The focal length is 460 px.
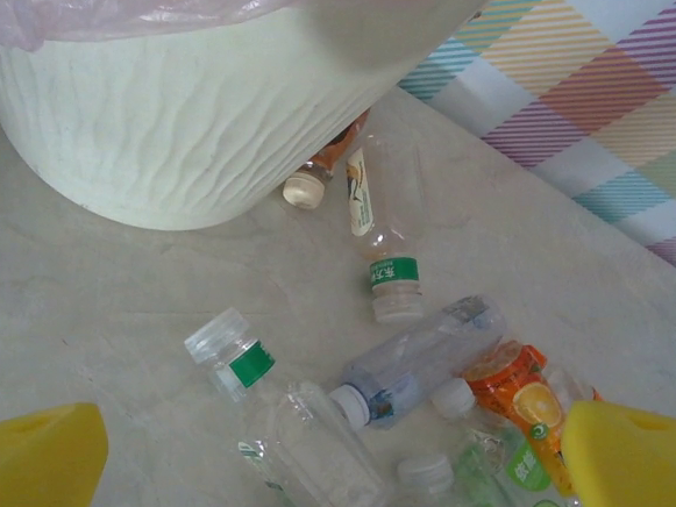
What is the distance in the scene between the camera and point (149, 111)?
187 millimetres

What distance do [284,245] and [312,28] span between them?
24.4 centimetres

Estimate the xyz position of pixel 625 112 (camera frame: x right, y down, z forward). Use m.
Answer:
(0.315, -0.155, 0.502)

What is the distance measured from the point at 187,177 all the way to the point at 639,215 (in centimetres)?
64.5

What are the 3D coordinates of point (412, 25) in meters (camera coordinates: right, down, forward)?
(0.025, -0.078, 0.155)

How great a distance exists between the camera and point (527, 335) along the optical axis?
492mm

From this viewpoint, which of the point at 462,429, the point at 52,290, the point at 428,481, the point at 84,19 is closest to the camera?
the point at 84,19

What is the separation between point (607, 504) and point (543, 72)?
0.491 meters

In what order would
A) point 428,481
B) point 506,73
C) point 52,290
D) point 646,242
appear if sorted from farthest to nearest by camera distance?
1. point 646,242
2. point 506,73
3. point 428,481
4. point 52,290

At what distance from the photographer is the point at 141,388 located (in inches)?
11.38

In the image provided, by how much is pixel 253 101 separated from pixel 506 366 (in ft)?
1.020

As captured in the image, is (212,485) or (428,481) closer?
(212,485)

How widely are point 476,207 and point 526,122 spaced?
0.124 metres

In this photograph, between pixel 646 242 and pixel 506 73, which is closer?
pixel 506 73

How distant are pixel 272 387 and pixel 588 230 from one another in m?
0.500

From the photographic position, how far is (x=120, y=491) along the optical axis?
0.874ft

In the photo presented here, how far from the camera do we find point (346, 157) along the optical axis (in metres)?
0.433

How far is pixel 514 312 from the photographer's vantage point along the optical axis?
1.619 feet

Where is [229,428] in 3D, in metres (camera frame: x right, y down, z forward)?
(-0.074, 0.119, 0.309)

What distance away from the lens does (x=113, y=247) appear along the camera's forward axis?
1.009 feet

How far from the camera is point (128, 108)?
0.189m

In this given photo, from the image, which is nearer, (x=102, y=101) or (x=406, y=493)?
(x=102, y=101)

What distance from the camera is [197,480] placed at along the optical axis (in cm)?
28.9
